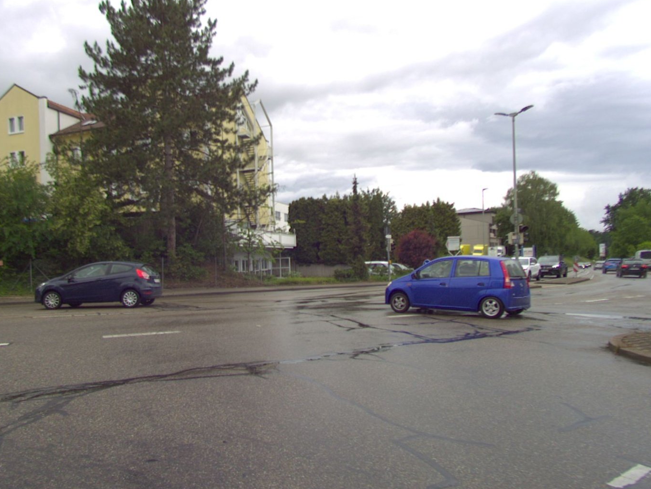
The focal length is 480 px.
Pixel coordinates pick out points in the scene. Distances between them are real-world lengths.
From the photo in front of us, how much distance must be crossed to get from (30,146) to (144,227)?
23251 mm

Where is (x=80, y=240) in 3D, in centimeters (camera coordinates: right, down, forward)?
(-1095, -16, 2032)

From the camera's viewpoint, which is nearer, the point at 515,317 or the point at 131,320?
the point at 131,320

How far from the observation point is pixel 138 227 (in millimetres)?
25842

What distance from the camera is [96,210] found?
21178 mm

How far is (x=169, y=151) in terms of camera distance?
25255 millimetres

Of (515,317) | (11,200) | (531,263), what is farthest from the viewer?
(11,200)

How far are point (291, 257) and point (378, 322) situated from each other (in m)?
46.0

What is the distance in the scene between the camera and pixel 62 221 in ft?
76.4

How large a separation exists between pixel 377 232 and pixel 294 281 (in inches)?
1035

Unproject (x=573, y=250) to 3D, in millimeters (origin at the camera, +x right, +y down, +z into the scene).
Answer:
(16763, 427, 34763)

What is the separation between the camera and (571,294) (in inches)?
641

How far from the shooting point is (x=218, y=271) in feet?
87.4

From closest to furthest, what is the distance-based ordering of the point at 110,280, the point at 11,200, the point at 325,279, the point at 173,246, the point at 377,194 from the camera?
the point at 110,280, the point at 11,200, the point at 173,246, the point at 325,279, the point at 377,194

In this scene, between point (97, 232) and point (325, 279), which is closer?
point (97, 232)

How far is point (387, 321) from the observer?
9466 millimetres

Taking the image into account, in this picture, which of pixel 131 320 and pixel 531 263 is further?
pixel 531 263

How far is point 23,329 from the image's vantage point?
8.13 m

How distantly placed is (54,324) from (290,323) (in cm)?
462

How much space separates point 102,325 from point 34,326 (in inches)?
49.9

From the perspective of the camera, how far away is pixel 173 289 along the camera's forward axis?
1455cm

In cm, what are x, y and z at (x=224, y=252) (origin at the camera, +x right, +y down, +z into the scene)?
(-590, 47, 2730)

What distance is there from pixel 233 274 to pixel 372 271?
11.4 m
